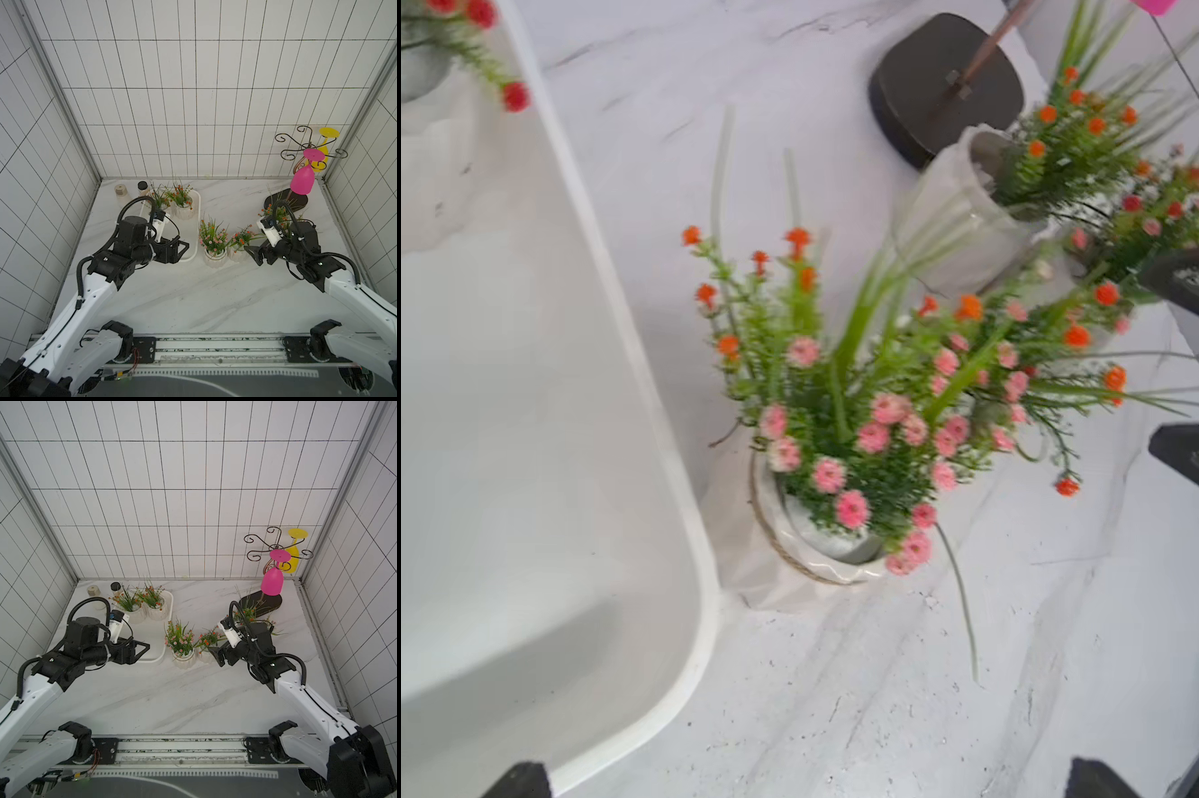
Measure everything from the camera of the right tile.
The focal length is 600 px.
Compare pixel 1009,380 with pixel 903,658: which one is closer to the camera?
pixel 1009,380
Compare pixel 645,28 with the taller pot at 823,550: which one is closer to the camera?
the taller pot at 823,550
Compare pixel 456,684 with pixel 579,565: which one is closer to the camera?
pixel 456,684
